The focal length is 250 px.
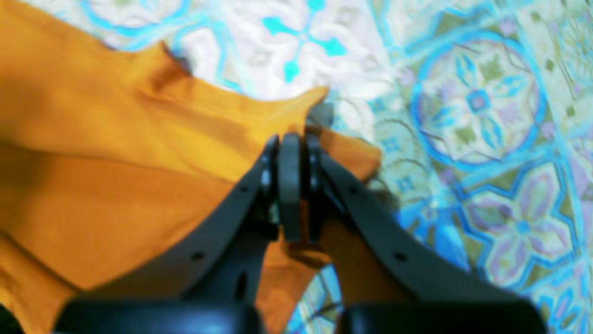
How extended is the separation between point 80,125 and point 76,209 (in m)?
0.057

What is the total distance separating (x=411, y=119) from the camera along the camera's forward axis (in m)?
0.169

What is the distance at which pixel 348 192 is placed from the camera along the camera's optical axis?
0.275ft

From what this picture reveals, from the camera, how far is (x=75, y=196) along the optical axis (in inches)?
6.64

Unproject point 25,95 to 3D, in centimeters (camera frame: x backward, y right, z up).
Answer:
(-17.1, -18.5, 5.0)

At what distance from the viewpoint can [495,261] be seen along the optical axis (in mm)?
174

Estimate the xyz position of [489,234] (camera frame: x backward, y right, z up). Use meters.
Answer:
(-0.173, 0.133, -0.046)

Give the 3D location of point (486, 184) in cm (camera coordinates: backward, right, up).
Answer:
(-17.1, 12.9, -1.1)

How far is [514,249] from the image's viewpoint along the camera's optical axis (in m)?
0.173

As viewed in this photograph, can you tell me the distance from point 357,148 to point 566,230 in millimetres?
153

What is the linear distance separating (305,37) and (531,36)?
0.482 feet

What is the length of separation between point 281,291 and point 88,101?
17.8cm

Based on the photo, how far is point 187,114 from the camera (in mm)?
161

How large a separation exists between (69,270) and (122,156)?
0.294ft

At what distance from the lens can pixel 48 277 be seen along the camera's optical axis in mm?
173

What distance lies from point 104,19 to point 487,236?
0.297 m

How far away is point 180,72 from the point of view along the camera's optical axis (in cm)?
16.6

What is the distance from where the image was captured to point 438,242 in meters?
0.175
